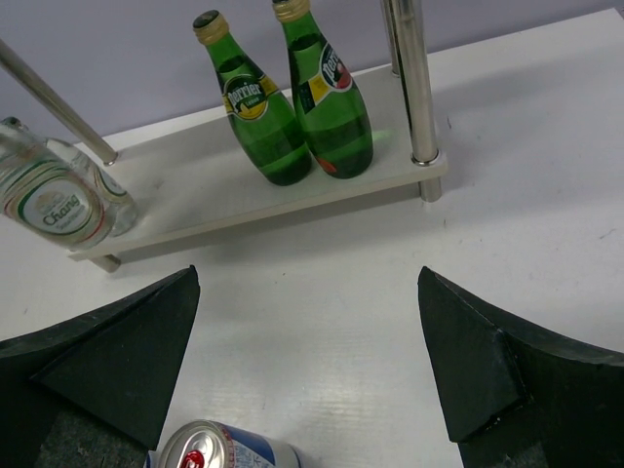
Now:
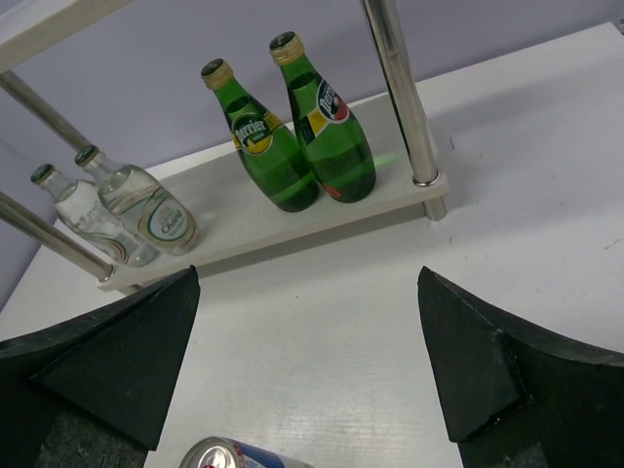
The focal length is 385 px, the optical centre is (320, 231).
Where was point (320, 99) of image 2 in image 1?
[323, 64]
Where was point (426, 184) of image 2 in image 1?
[425, 163]
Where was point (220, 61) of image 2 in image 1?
[216, 13]
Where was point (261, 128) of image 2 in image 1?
[257, 92]
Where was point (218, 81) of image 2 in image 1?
[212, 35]
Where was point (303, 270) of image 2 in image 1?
[291, 247]
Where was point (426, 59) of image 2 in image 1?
[426, 33]
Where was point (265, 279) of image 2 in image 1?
[250, 254]
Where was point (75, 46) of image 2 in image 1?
out of view
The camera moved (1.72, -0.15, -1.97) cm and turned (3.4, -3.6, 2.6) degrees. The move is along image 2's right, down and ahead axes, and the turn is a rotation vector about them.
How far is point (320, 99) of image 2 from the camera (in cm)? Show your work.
Match in image 1: (323, 64)
Lens distortion: small
Without the rotation = (323, 64) rotated by (-3.4, 3.6, -2.6) degrees = (340, 90)
Shift in x = 340 − 320 = 20 px
Pixels from centre = 340 − 320 = 20 px
Depth = (focal length × move right − pixels from centre × move ahead) ÷ shift = (385 × 1.72 − 20 × (-1.97)) ÷ 20 = (662.2 − (-39.4)) ÷ 20 = 701.6 ÷ 20 = 35.1 cm
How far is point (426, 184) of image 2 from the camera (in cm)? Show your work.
Match in image 1: (425, 163)
Lens distortion: small
Without the rotation = (425, 163) rotated by (-3.4, 3.6, -2.6) degrees = (448, 180)
Shift in x = 448 − 426 = 22 px
Pixels from centre = 448 − 320 = 128 px
Depth = (focal length × move right − pixels from centre × move ahead) ÷ shift = (385 × 1.72 − 128 × (-1.97)) ÷ 22 = (662.2 − (-252.16)) ÷ 22 = 914.36 ÷ 22 = 41.6 cm
